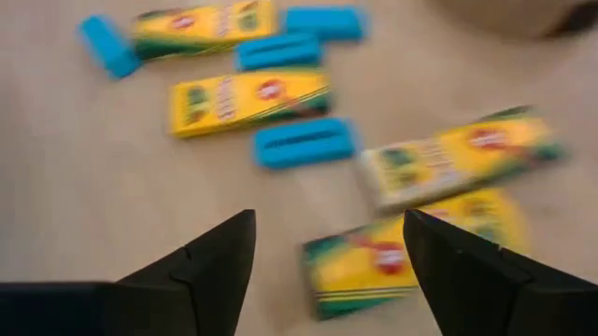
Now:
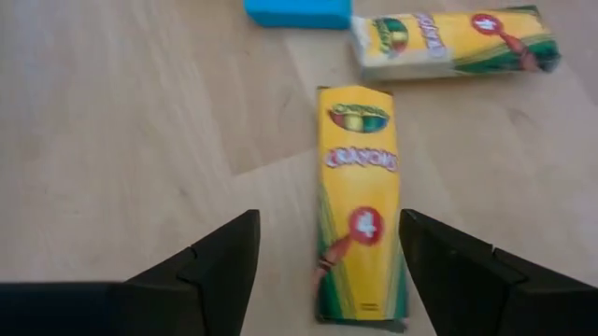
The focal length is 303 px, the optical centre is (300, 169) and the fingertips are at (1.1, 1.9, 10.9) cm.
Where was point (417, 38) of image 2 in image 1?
[425, 168]
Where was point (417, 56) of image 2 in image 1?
[429, 186]
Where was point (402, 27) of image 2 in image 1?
[408, 158]
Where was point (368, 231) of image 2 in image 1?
out of view
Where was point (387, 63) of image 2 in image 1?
[402, 198]
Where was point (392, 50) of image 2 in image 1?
[405, 185]
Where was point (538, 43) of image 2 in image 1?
[541, 147]
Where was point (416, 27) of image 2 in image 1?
[421, 156]
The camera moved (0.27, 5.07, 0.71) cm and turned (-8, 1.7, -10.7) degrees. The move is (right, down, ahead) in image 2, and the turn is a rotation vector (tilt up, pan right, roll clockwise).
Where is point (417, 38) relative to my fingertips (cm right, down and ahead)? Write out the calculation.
Match in image 1: (425, 168)
Lens distortion: small
Without the rotation = (425, 168) rotated by (8, -1.7, 10.7) degrees = (417, 148)
Shift in y = 148 − 38 = 110 px
Pixels from centre = 148 − 169 = -21 px
Depth = (focal length × move down − pixels from centre × move ahead) / shift = (303 × 5.07 − (-21) × 0.71) / 110 = (1536.21 − (-14.91)) / 110 = 1551.12 / 110 = 14.1 cm
Right of the camera = (x − centre x) × depth / focal length = (417 − 300) × 14.1 / 303 = 5.4 cm
Down from the camera = (y − centre y) × depth / focal length = (38 − 169) × 14.1 / 303 = -6.1 cm
Offset = (right, down, depth) − fingertips = (5.4, -6.1, 14.1) − (1.1, 1.9, 10.9) = (4.3, -8.0, 3.2) cm
Between the fingers? no
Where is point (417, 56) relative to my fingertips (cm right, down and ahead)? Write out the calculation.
Match in image 1: (429, 186)
Lens distortion: small
Without the rotation = (429, 186) rotated by (8, -1.7, 10.7) degrees = (417, 166)
Shift in y = 166 − 56 = 110 px
Pixels from centre = 166 − 169 = -3 px
Depth = (focal length × move down − pixels from centre × move ahead) / shift = (303 × 5.07 − (-3) × 0.71) / 110 = (1536.21 − (-2.13)) / 110 = 1538.34 / 110 = 14.0 cm
Right of the camera = (x − centre x) × depth / focal length = (417 − 300) × 14.0 / 303 = 5.4 cm
Down from the camera = (y − centre y) × depth / focal length = (56 − 169) × 14.0 / 303 = -5.2 cm
Offset = (right, down, depth) − fingertips = (5.4, -5.2, 14.0) − (1.1, 1.9, 10.9) = (4.3, -7.1, 3.1) cm
Between the fingers? no
